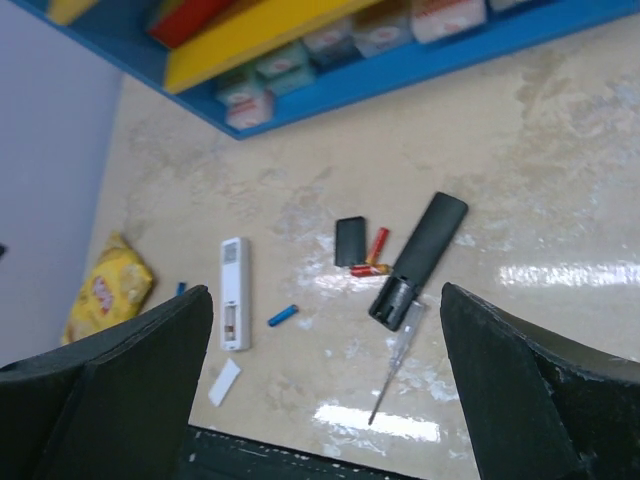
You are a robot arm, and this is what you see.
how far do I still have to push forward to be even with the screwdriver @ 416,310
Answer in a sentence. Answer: Projected onto the approach axis, the distance from the fingertips to the screwdriver @ 416,310 comes to 125 mm.
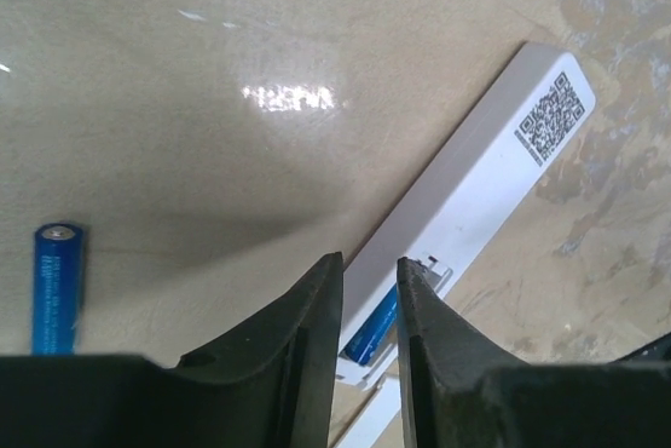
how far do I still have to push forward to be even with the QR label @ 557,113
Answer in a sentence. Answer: Projected onto the approach axis, the distance from the fingertips to the QR label @ 557,113 comes to 56 mm.
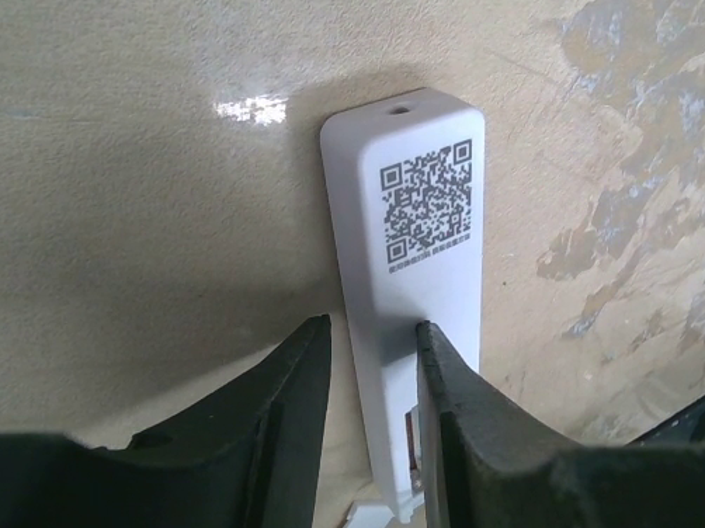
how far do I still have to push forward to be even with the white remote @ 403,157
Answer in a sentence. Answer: Projected onto the approach axis, the distance from the fingertips to the white remote @ 403,157 comes to 10 mm.
